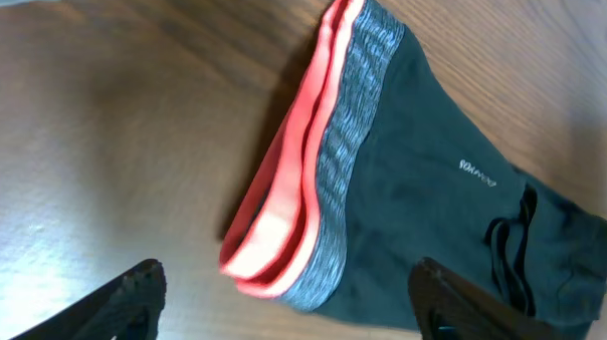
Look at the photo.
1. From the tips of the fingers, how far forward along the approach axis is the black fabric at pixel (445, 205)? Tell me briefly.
15.9 centimetres from the fingertips.
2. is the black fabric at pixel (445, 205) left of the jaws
no
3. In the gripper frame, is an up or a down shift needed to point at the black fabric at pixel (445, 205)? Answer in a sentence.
The gripper should go down.
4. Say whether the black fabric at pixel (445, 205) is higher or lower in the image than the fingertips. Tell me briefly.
In the image, the black fabric at pixel (445, 205) appears higher than the fingertips.
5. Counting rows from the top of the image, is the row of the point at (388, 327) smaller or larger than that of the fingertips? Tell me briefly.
The row number is larger for the point at (388, 327).
